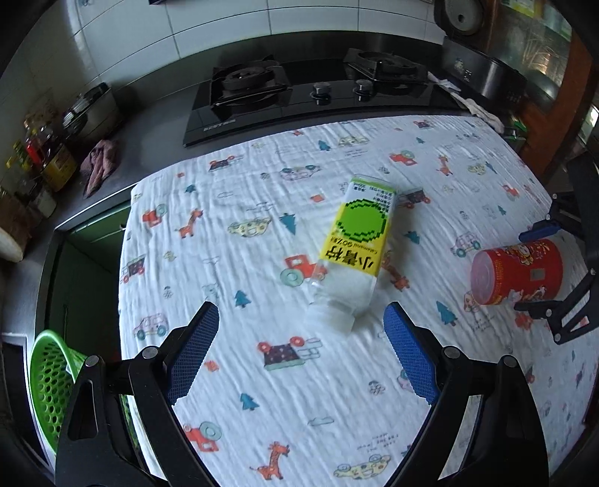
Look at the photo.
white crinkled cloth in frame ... yes
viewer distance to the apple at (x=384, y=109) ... not visible
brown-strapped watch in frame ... no
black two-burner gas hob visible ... yes
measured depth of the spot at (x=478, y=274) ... 19 centimetres
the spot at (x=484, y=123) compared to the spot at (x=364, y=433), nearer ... the spot at (x=364, y=433)
